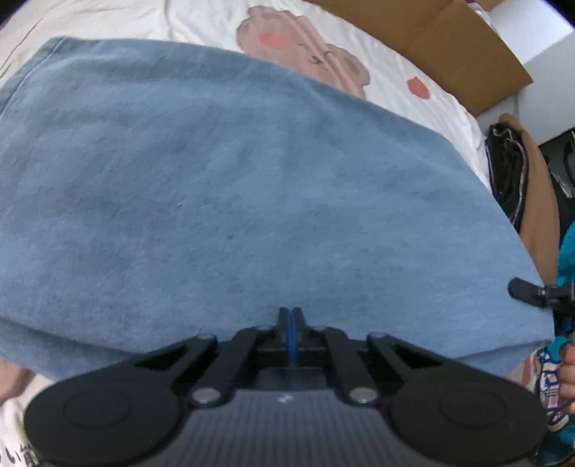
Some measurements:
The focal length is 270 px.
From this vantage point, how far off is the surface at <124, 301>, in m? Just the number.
0.119
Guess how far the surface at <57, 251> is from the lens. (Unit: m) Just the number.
0.106
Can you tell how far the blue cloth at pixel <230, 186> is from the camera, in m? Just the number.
0.162
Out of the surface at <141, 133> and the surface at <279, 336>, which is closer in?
surface at <279, 336>
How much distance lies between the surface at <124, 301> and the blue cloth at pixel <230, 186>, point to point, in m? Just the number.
0.092
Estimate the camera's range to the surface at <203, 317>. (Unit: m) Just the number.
0.134
